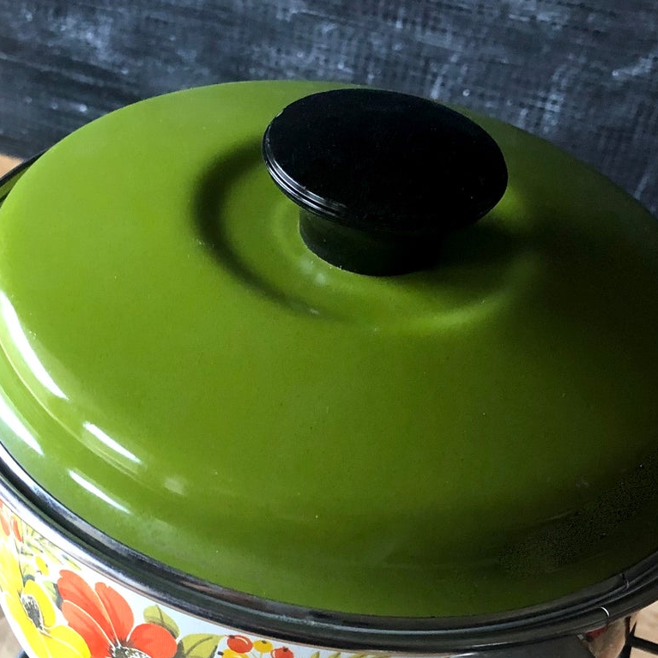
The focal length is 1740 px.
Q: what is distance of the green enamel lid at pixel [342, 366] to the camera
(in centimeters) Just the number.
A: 34.6
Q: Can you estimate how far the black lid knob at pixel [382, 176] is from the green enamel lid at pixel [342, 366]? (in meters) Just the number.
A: 0.039
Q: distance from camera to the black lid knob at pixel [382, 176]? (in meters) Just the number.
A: 0.348
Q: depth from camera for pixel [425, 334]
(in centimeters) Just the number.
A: 35.3
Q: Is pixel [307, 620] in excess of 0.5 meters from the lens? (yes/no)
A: No.
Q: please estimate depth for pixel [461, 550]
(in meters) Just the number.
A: 0.339
